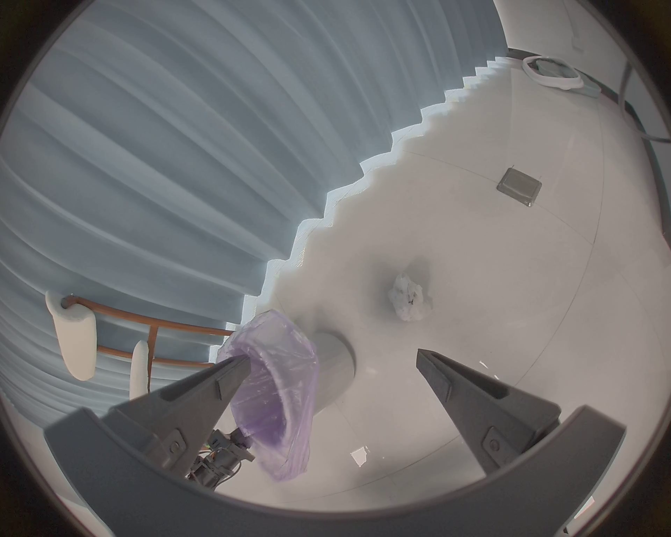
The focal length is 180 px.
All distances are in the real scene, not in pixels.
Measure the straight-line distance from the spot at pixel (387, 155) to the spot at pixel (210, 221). roughly 712 millimetres
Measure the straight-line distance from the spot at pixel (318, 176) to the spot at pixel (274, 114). roughly 278 millimetres
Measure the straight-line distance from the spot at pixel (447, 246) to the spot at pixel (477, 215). roughly 130 millimetres
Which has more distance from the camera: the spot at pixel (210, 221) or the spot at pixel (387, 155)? the spot at pixel (387, 155)
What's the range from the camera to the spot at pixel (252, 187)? roughly 544 millimetres
